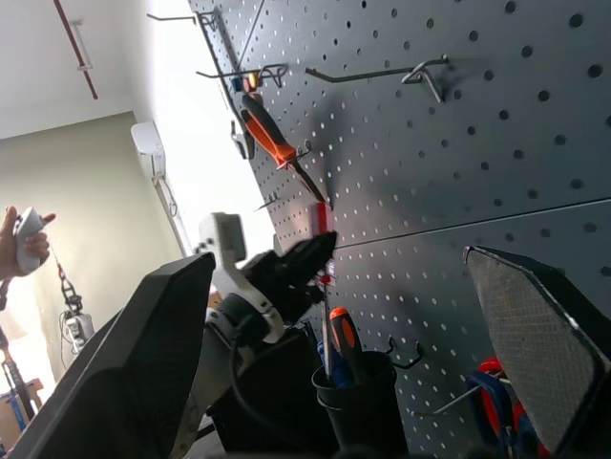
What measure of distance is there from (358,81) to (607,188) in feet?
0.654

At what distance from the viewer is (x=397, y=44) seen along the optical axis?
262mm

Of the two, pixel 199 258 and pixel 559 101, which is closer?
pixel 199 258

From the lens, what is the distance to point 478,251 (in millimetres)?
99

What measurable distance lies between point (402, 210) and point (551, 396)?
0.262 m

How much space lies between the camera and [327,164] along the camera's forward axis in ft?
1.349

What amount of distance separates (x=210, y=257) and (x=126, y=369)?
42 mm

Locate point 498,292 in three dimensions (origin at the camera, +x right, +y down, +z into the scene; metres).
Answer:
(0.047, 0.015, 0.089)

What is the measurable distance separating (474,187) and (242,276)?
0.179 m

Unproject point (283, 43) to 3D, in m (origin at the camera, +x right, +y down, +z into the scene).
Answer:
(-0.019, -0.203, 0.410)

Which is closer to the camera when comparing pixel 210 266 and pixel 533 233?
pixel 210 266

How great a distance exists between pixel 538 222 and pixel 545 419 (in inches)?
6.77

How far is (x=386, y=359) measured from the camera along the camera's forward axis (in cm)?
36.5

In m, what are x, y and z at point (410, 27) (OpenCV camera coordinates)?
(0.072, -0.133, 0.247)

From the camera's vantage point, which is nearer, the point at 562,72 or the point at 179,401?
the point at 179,401

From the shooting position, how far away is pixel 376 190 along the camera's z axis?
348 mm

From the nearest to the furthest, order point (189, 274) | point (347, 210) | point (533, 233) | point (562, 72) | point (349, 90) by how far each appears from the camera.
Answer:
point (189, 274)
point (562, 72)
point (533, 233)
point (349, 90)
point (347, 210)

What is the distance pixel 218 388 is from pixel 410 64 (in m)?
0.264

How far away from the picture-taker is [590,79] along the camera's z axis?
0.169m

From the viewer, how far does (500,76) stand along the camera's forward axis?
204 mm

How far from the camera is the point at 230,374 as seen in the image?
0.892 feet

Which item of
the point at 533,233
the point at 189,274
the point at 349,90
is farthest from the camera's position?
the point at 349,90

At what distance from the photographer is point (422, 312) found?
1.143ft
